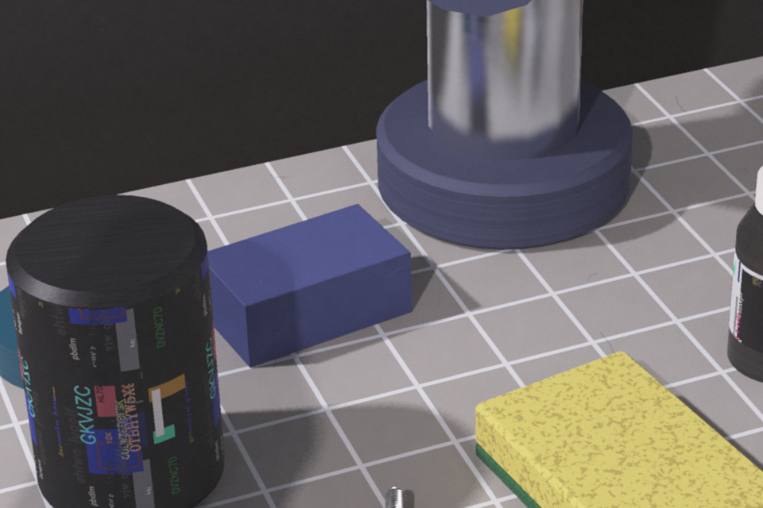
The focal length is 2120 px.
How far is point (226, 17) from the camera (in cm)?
111.2
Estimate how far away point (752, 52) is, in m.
1.252
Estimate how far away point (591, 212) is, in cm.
97.2
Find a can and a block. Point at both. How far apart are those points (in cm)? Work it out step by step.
Can: pixel (118, 354), depth ≈ 76.5 cm
Block: pixel (307, 284), depth ≈ 89.5 cm
Offset across the image ≈ 6.8 cm
Depth offset = 89.5 − 76.5 = 13.0 cm
Straight-line distance = √(offset across the image² + depth offset²) = √(6.8² + 13.0²) = 14.7 cm
